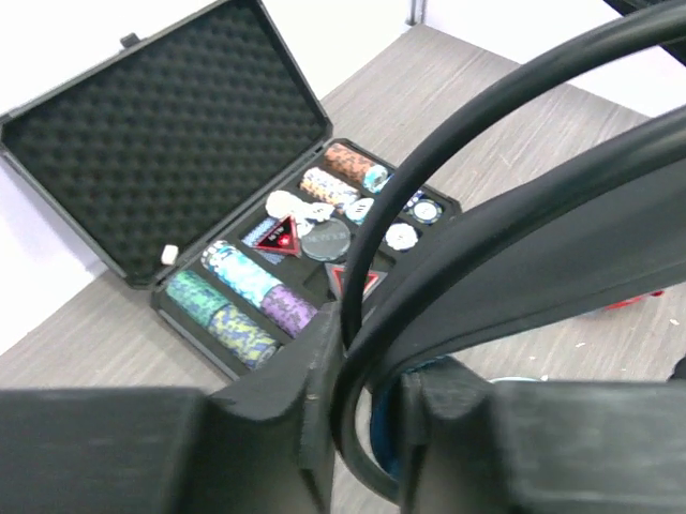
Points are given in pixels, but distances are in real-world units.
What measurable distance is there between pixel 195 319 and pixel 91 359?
0.15 m

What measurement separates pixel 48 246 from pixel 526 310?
0.61m

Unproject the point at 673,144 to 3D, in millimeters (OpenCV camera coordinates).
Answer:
(46, -16, 61)

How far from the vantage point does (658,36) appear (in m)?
0.07

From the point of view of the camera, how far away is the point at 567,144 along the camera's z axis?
2.301ft

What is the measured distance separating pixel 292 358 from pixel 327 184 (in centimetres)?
49.9

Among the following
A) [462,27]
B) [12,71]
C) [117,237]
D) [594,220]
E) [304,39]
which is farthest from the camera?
[462,27]

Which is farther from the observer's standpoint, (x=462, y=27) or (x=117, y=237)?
(x=462, y=27)

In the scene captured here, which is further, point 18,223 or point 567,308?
point 18,223

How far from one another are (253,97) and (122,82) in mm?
153

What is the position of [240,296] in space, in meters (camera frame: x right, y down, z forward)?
(-0.111, 0.043, 0.512)

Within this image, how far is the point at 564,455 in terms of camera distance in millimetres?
32

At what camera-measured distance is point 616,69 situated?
0.73 metres

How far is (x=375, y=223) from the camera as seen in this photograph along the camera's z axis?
104 millimetres

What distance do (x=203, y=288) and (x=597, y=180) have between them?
0.48m

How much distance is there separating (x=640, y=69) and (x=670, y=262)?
2.706ft

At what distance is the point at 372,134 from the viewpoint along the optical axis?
729 mm

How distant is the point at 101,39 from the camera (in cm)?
49.4

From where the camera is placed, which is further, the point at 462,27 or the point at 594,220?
the point at 462,27

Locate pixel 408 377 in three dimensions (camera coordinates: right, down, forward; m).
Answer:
(0.013, 0.023, 0.089)

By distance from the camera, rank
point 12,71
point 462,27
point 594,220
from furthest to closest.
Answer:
point 462,27, point 12,71, point 594,220

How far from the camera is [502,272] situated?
0.09m

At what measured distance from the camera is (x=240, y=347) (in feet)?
1.54
